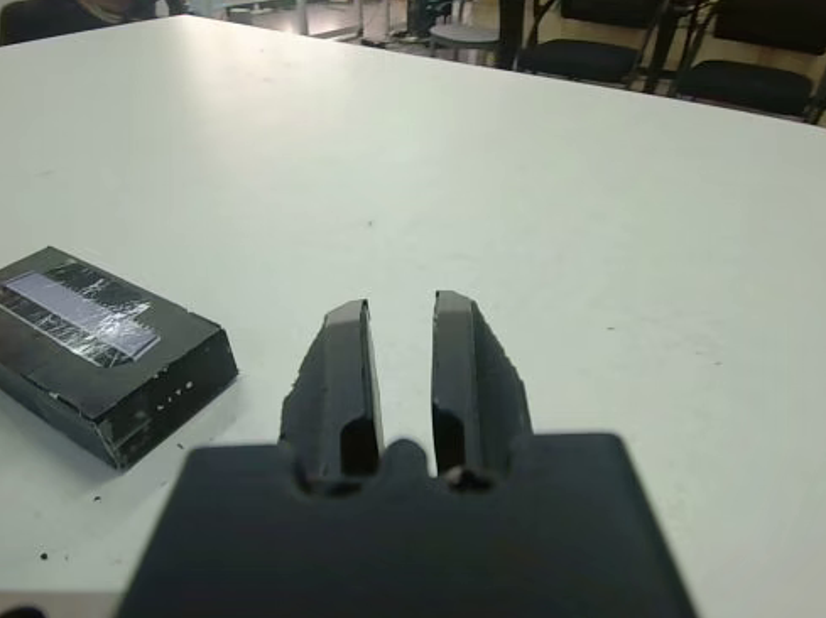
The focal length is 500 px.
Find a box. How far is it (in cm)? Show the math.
Location: (115, 363)
Edges: (32, 411), (125, 282)
Apparent size = sqrt((125 - 32)^2 + (411 - 282)^2) = 159 px
True size: about 6.0 cm
Distance = focal length * true size / apparent size = 500 * 6.0 / 159 = 18.9 cm
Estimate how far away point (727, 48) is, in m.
2.174
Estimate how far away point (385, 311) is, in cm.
24.1
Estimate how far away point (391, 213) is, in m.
0.316
